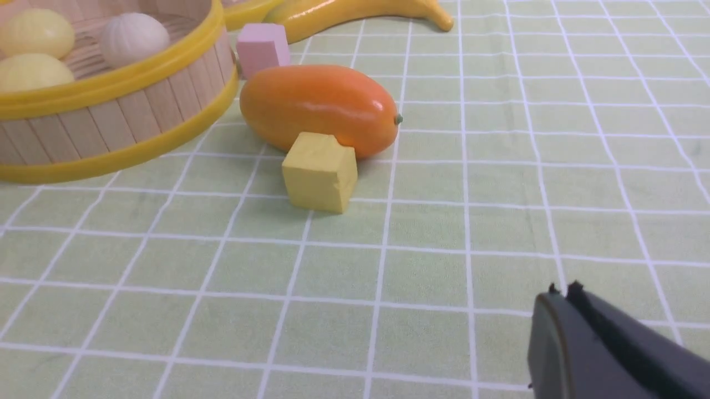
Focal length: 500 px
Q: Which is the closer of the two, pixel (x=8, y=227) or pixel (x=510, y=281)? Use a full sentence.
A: Of pixel (x=8, y=227) and pixel (x=510, y=281), the one in front from the camera's view is pixel (x=510, y=281).
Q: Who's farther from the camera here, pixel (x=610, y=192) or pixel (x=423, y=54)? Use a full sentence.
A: Between pixel (x=610, y=192) and pixel (x=423, y=54), the greater distance from the camera belongs to pixel (x=423, y=54).
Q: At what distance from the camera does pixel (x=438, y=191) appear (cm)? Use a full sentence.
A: The distance between the lens and pixel (x=438, y=191) is 34.5 cm.
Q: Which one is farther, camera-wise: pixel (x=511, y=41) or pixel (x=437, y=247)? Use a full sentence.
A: Of pixel (x=511, y=41) and pixel (x=437, y=247), the more distant from the viewpoint is pixel (x=511, y=41).
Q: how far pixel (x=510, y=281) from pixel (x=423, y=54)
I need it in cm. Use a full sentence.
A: The distance of pixel (x=510, y=281) from pixel (x=423, y=54) is about 27.3 cm.
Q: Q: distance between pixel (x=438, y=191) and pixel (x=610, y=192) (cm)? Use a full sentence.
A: The direct distance between pixel (x=438, y=191) and pixel (x=610, y=192) works out to 11.2 cm.
